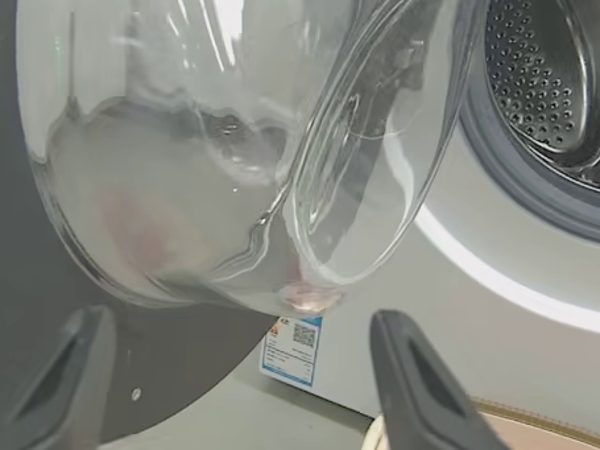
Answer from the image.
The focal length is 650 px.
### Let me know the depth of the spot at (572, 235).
Approx. 54.9 centimetres

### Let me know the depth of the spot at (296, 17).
Approx. 23.4 centimetres

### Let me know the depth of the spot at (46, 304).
Approx. 24.6 centimetres

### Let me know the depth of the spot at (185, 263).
Approx. 25.7 centimetres

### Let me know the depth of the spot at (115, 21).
Approx. 20.4 centimetres

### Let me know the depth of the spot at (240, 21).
Approx. 21.9 centimetres

